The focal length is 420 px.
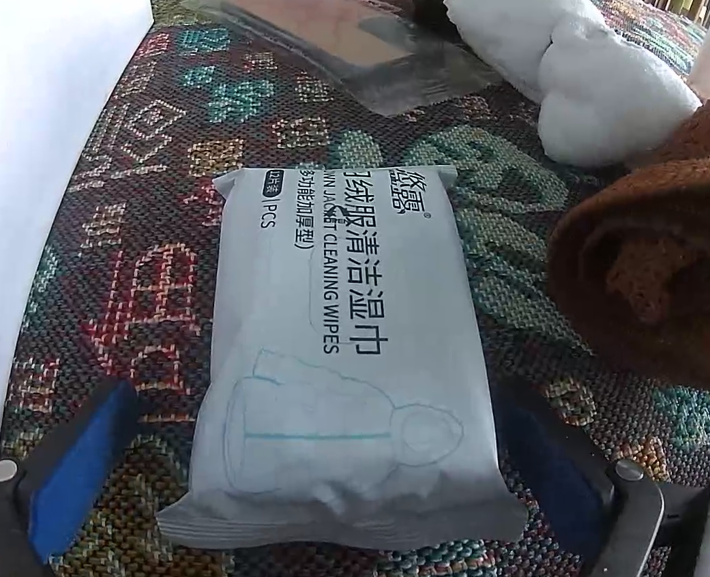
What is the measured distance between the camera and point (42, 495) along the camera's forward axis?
0.054 m

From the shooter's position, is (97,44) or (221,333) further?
(97,44)

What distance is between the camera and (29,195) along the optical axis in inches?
4.60

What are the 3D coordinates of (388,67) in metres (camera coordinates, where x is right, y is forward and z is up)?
(0.019, 0.196, 0.113)

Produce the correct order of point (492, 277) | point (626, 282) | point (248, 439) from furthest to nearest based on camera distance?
1. point (492, 277)
2. point (626, 282)
3. point (248, 439)

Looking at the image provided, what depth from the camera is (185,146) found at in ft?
0.534

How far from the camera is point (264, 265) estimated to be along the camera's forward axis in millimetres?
105

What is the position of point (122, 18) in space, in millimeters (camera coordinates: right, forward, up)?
(-136, 184, 160)

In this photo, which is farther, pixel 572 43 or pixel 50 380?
pixel 572 43

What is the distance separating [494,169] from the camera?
169mm

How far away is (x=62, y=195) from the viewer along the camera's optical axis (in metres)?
0.142

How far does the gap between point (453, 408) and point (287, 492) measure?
3.9 centimetres

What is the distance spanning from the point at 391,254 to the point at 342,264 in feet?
0.044

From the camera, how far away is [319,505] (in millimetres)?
78

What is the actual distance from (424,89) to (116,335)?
7.09 inches

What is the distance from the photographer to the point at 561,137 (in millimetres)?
164

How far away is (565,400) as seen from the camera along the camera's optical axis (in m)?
0.117

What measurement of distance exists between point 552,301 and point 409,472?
87mm

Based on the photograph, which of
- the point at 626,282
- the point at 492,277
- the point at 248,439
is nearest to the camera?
the point at 248,439

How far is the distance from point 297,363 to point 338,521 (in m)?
0.036

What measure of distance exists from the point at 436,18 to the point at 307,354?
23.6 centimetres

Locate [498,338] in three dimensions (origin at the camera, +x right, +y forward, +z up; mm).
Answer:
(45, 127, -16)

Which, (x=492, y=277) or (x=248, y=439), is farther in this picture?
(x=492, y=277)
